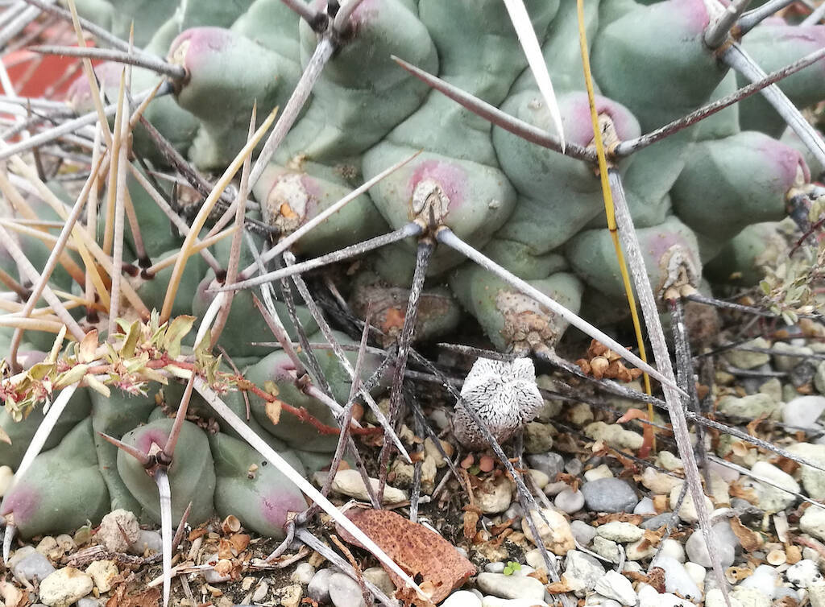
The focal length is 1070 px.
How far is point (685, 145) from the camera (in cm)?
24.6
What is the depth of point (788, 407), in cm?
27.0
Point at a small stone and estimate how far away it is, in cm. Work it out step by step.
Position in the image: (358, 486)
Edge pixels: (315, 475), (407, 498)
Size in the image = √((407 - 315)² + (498 - 475)²) = 95 px
True size ≈ 2.1 cm
Distance = focal length · true size / size in the image = 1070 · 2.1 / 95 = 23.7 cm
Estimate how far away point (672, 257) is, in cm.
24.5
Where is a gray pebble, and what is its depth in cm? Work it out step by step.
Position in the image: (610, 496)
Edge pixels: (582, 492), (638, 499)
Size in the image = √((638 - 582)² + (499 - 492)²) = 56 px
True size ≈ 1.3 cm
Distance = focal length · true size / size in the image = 1070 · 1.3 / 56 = 24.8 cm
